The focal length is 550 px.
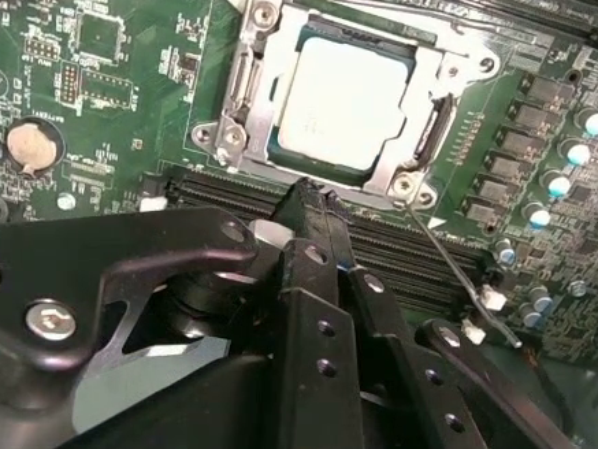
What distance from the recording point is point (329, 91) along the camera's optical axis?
7.83 inches

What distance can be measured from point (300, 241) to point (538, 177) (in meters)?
0.14

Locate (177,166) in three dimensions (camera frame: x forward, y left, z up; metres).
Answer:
(0.223, 0.050, 0.024)

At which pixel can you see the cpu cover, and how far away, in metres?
(248, 93), 0.202 metres

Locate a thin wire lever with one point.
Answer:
(461,278)

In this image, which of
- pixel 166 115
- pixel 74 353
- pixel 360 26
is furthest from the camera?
pixel 166 115

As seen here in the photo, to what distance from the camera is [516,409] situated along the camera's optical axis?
0.335 ft

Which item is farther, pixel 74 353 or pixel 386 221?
pixel 386 221

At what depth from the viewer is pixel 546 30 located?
0.638 ft

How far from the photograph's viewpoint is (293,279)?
10.7cm

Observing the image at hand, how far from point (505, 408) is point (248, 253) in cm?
5.7

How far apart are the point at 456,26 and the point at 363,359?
5.41 inches

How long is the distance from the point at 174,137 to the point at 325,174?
0.204ft

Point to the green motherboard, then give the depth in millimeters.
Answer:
(99,85), 208 millimeters

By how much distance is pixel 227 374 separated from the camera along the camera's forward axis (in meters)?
0.08

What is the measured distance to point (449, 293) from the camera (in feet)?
0.81

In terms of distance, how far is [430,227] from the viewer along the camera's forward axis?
0.23m

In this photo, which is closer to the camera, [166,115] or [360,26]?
[360,26]

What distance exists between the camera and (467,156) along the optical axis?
21.8cm

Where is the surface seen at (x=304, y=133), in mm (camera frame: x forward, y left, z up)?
(207, -2, 34)
